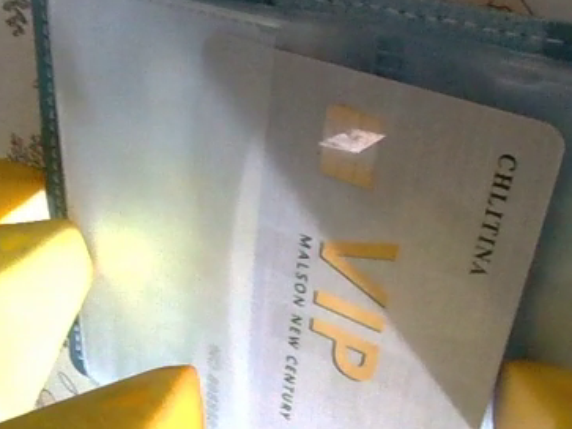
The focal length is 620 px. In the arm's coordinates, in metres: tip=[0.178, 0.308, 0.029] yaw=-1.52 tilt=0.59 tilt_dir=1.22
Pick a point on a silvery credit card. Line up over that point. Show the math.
Silvery credit card: pixel (386, 256)
Spot straight below the gripper: (374, 371)
Offset right in the image ≈ 0.002 m
Offset up in the image ≈ 0.021 m
Image right, in the arm's axes = (cos(yaw), sin(yaw)) = (cos(-1.52), sin(-1.52)) = (0.051, -0.999)
Image up, in the arm's axes = (-sin(yaw), cos(yaw)) = (0.999, 0.051)
Move = offset right × image right + offset up × image up = 0.002 × (0.051, -0.999) + 0.021 × (0.999, 0.051) = (0.021, -0.001) m
New position = tip + move = (0.178, 0.308) + (0.021, -0.001) = (0.199, 0.307) m
Distance to move = √(0.021² + (-0.001)²) = 0.021 m
Lined up already (within 0.02 m)? 0.021 ≥ 0.02, so no
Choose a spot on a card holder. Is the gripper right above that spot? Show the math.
Card holder: pixel (465, 19)
Spot straight below the gripper: (374, 371)
Offset right in the image ≈ 0.013 m
Offset up in the image ≈ 0.055 m
Image right, in the arm's axes = (cos(yaw), sin(yaw)) = (cos(-1.52), sin(-1.52)) = (0.051, -0.999)
Image up, in the arm's axes = (-sin(yaw), cos(yaw)) = (0.999, 0.051)
Move = offset right × image right + offset up × image up = 0.013 × (0.051, -0.999) + 0.055 × (0.999, 0.051) = (0.056, -0.010) m
New position = tip + move = (0.178, 0.308) + (0.056, -0.010) = (0.234, 0.298) m
Distance to move = √(0.056² + (-0.010)²) = 0.057 m
Lined up (within 0.02 m)? 0.057 ≥ 0.02, so no
